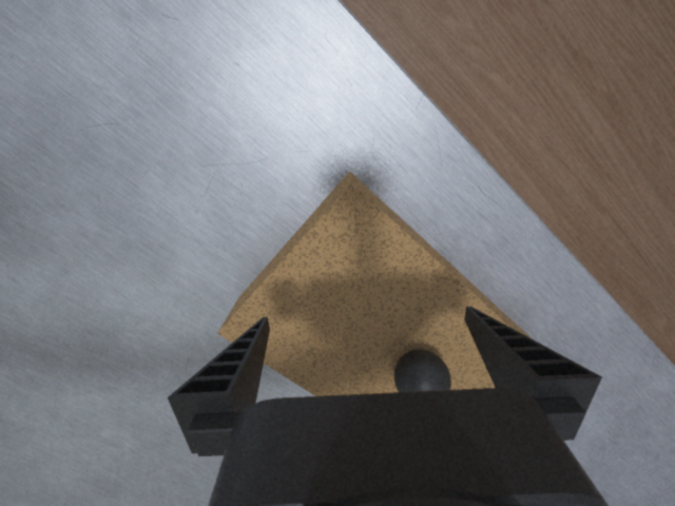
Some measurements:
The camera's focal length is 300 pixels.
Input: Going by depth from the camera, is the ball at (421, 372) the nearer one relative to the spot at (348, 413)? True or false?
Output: False.
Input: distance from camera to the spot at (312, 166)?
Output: 9.1 inches.
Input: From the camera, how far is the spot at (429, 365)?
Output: 8.0 inches.
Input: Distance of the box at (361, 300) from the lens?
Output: 8.5 inches.
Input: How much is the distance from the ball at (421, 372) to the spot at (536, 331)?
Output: 6.3 inches.
